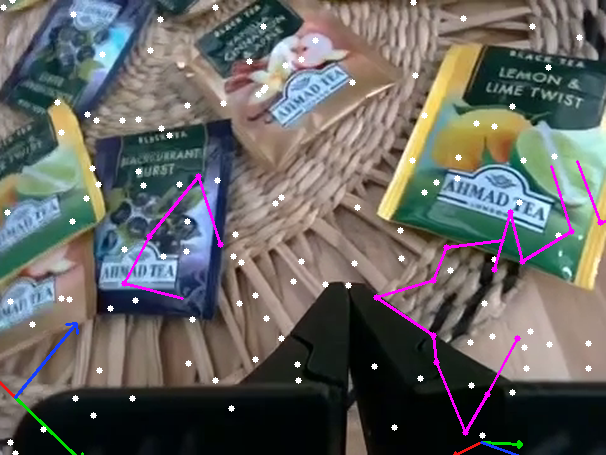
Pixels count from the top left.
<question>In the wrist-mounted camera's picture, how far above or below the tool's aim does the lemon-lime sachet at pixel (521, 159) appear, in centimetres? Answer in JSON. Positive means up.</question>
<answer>{"up_cm": 3}</answer>
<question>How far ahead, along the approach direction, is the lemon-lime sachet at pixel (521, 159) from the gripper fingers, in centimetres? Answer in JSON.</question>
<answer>{"estimate_cm": 3}</answer>
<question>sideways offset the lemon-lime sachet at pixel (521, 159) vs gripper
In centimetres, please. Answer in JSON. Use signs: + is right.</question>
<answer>{"right_cm": 6}</answer>
